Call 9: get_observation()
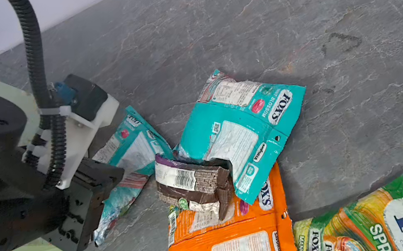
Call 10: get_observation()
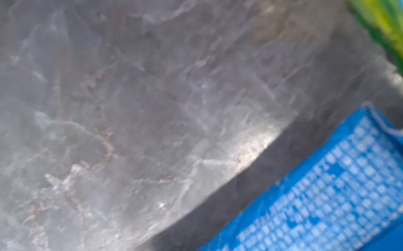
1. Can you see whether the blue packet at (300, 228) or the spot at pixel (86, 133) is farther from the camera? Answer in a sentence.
Depth comparison of the blue packet at (300, 228) and the spot at pixel (86, 133): the farther is the spot at pixel (86, 133).
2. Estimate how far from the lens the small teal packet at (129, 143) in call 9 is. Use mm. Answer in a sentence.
The range from the camera to the small teal packet at (129, 143) in call 9 is 426 millimeters.
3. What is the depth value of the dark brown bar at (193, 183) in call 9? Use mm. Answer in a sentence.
The dark brown bar at (193, 183) in call 9 is at a depth of 326 millimeters.
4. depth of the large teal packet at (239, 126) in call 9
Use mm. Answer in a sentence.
The large teal packet at (239, 126) in call 9 is at a depth of 306 millimeters.
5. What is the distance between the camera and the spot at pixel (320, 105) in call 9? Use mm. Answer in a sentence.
The spot at pixel (320, 105) in call 9 is at a depth of 316 millimeters.
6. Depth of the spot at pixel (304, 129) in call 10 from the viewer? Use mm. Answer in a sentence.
The range from the camera to the spot at pixel (304, 129) in call 10 is 73 millimeters.
